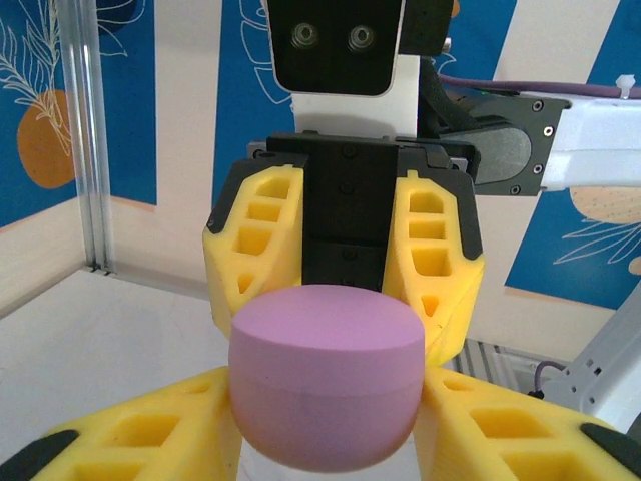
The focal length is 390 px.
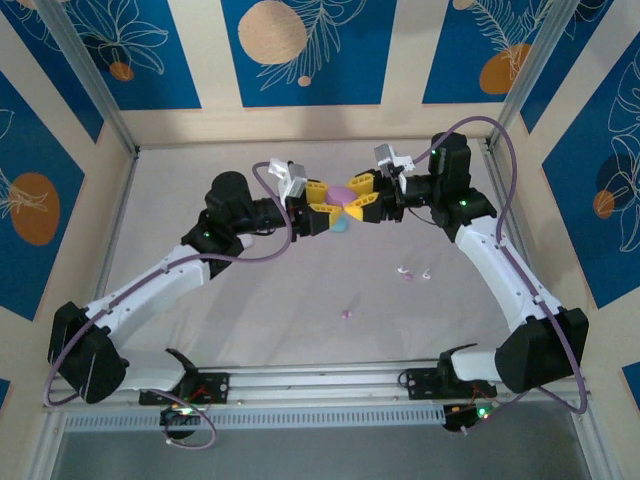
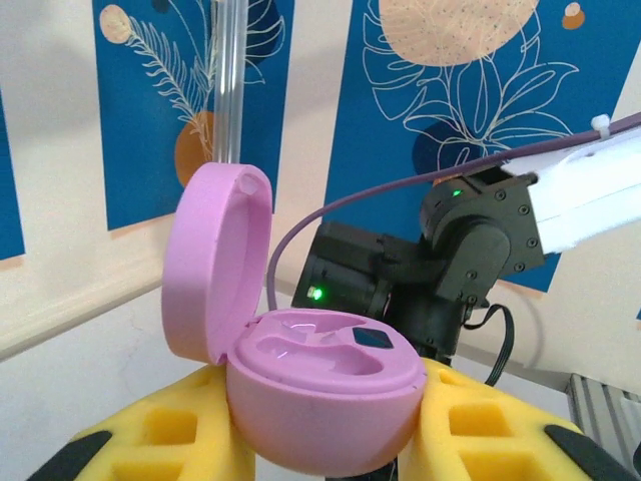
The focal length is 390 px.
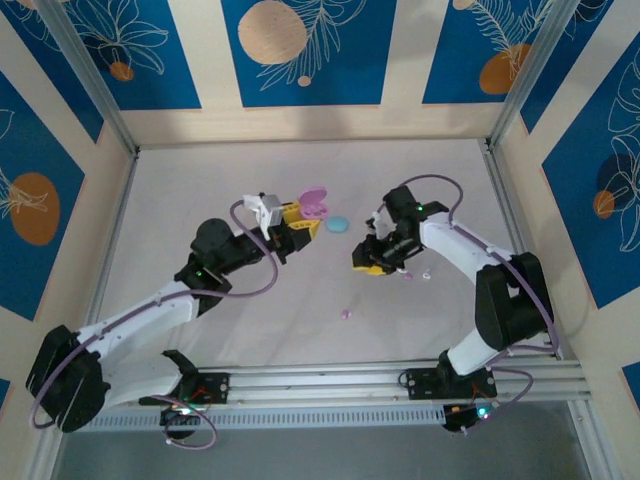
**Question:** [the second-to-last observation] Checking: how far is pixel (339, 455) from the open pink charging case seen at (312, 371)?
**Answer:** Approx. 0.014 m.

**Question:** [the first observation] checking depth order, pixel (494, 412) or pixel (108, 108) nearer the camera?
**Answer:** Pixel (494, 412).

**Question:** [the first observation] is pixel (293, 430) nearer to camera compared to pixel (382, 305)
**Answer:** Yes.

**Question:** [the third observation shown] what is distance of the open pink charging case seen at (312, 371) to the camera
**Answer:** Approx. 0.064 m.

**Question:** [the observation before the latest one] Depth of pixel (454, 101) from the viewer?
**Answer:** Approx. 0.631 m.

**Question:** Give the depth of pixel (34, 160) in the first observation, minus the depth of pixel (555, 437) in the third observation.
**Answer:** 0.565 m.

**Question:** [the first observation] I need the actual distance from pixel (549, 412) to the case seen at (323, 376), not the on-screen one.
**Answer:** Approx. 0.039 m.

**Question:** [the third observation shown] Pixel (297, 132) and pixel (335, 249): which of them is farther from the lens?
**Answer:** Pixel (297, 132).

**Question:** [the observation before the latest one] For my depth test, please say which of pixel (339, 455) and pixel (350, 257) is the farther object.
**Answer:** Pixel (350, 257).

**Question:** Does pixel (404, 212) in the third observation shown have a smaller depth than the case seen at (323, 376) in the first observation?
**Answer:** No.

